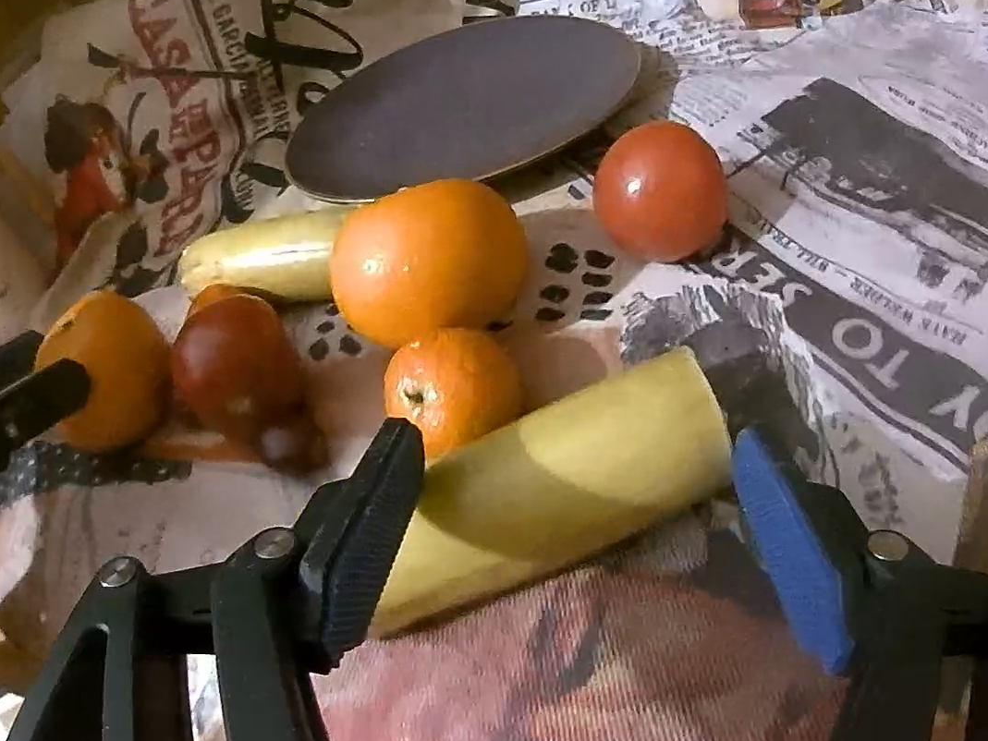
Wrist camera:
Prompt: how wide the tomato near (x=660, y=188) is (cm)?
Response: Approximately 4.5 cm.

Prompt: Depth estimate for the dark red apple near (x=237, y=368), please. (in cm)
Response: Approximately 15.3 cm.

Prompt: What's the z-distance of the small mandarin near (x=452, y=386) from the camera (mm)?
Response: Approximately 137 mm.

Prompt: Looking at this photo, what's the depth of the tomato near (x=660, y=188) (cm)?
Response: Approximately 17.6 cm.

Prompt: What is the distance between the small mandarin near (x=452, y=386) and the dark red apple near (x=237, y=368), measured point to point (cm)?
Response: Approximately 7.5 cm.

